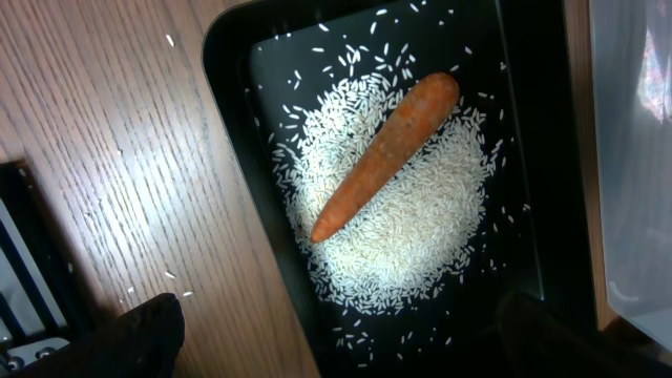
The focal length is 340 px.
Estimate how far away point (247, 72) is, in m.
0.204
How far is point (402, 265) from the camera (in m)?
0.245
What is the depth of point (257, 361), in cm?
25.8
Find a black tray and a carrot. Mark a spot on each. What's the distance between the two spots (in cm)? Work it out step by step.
Black tray: pixel (509, 29), depth ≈ 21.1 cm
Carrot: pixel (423, 110), depth ≈ 19.3 cm
Gap across the image ≈ 8.1 cm
Depth gap = 21.1 - 19.3 = 1.8 cm
Distance = √(gap across the image² + depth gap²) = √(8.1² + 1.8²) = 8.3 cm
